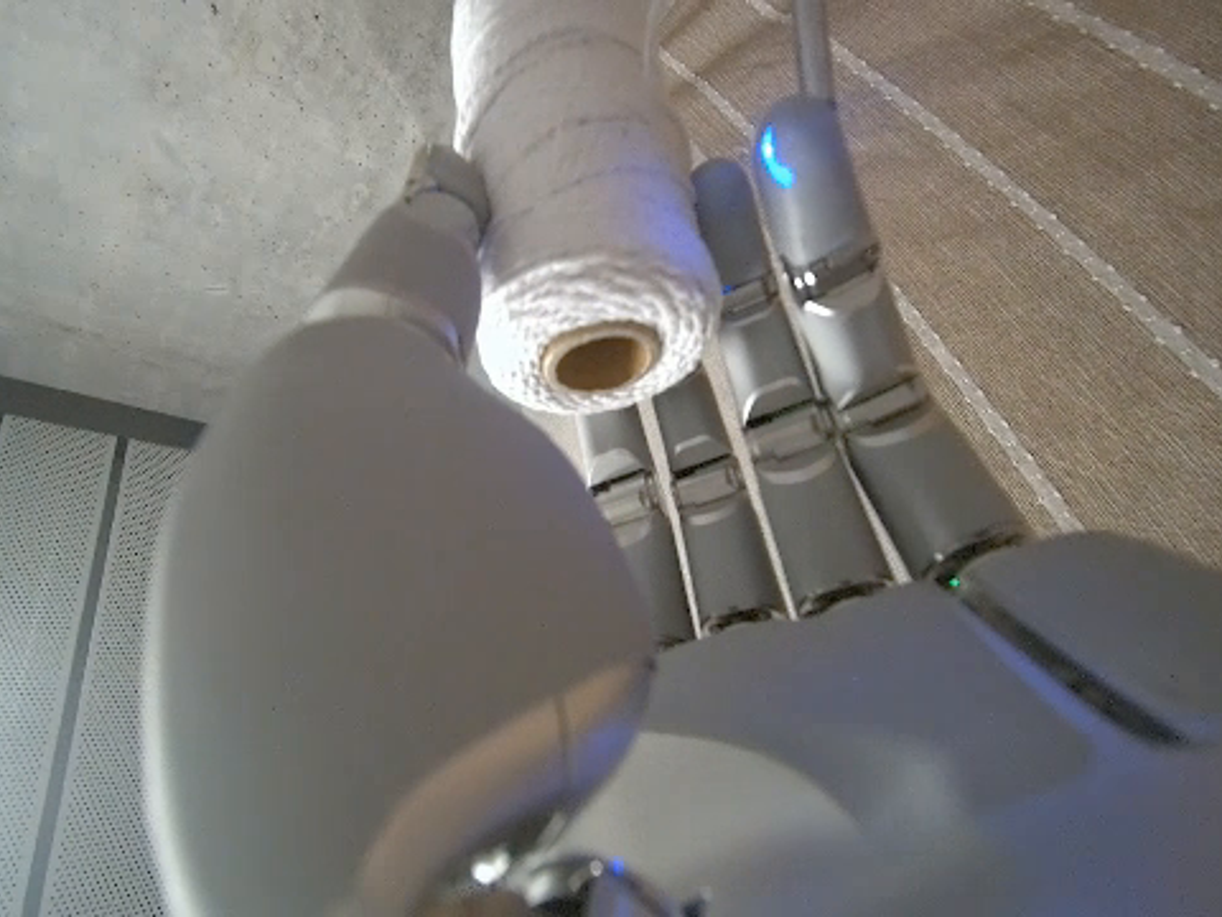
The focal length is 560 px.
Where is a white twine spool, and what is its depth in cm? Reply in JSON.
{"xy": [599, 268], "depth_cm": 10.1}
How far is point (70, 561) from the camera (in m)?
0.972
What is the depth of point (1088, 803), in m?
0.051
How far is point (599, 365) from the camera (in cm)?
12.3
